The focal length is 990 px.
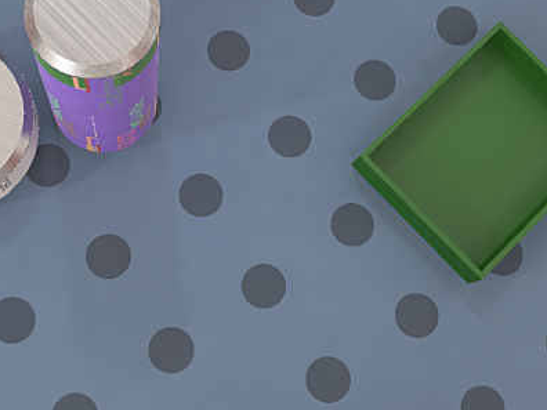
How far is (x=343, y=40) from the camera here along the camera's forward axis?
53.1cm

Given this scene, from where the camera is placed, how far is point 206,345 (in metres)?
0.49

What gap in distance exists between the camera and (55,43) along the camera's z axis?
37.2cm

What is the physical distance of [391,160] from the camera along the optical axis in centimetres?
51.9

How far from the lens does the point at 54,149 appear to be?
500 mm

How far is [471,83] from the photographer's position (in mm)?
532

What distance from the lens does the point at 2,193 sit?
48.1 centimetres

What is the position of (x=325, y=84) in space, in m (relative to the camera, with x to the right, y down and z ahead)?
(0.027, -0.064, 0.525)

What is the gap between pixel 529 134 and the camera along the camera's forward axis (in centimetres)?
53.1

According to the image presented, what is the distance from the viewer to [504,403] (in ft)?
1.66
